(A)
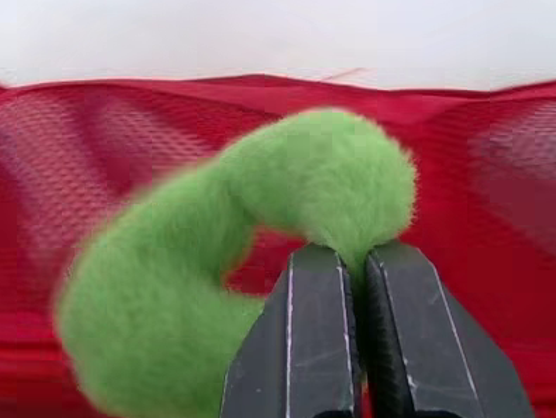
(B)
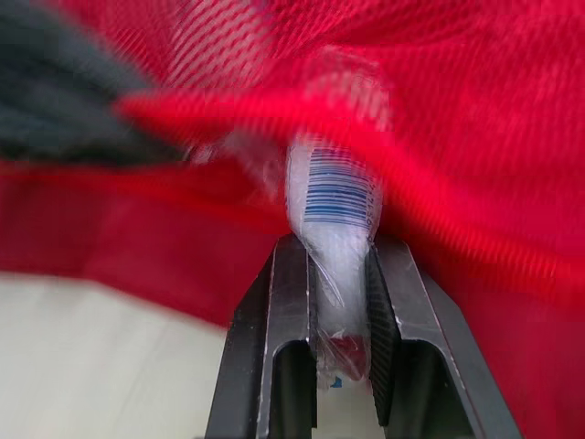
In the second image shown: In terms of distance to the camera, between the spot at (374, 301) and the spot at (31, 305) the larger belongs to the spot at (31, 305).
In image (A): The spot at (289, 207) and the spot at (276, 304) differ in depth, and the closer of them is the spot at (276, 304).
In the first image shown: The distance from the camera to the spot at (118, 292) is 10 centimetres.
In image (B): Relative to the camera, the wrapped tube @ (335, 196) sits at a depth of 7 centimetres.
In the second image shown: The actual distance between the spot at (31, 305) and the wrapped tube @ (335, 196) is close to 13 centimetres.
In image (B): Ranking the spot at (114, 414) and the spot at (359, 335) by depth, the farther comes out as the spot at (114, 414).
